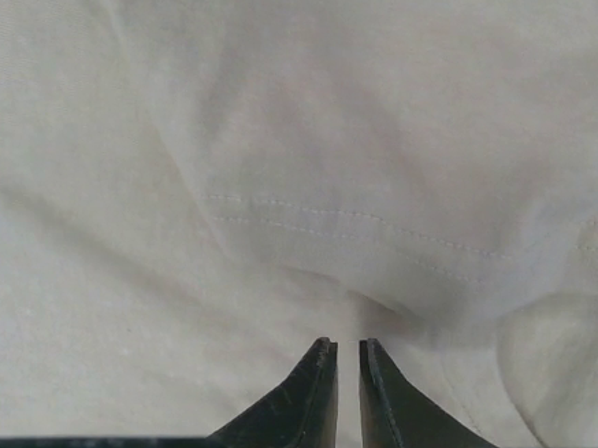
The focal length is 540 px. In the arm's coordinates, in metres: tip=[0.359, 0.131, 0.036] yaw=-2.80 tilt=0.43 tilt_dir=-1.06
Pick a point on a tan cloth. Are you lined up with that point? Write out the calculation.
Tan cloth: pixel (181, 156)
Going straight down, the gripper lands at: (353, 305)
Offset right in the picture ≈ -0.046 m
Offset up in the picture ≈ 0.049 m
Picture right, in the arm's axes = (cos(yaw), sin(yaw)) = (cos(-2.80), sin(-2.80)) = (-0.942, -0.335)
Picture up, in the arm's axes = (-sin(yaw), cos(yaw)) = (0.335, -0.942)
Move = offset right · picture right + offset up · picture up = -0.046 · (-0.942, -0.335) + 0.049 · (0.335, -0.942) = (0.060, -0.031) m
Goal = tip + move = (0.359, 0.131) + (0.060, -0.031) = (0.419, 0.100) m
Distance to move = √(0.060² + (-0.031)²) = 0.068 m
Lined up (within 0.02 m)? 0.068 ≥ 0.02, so no
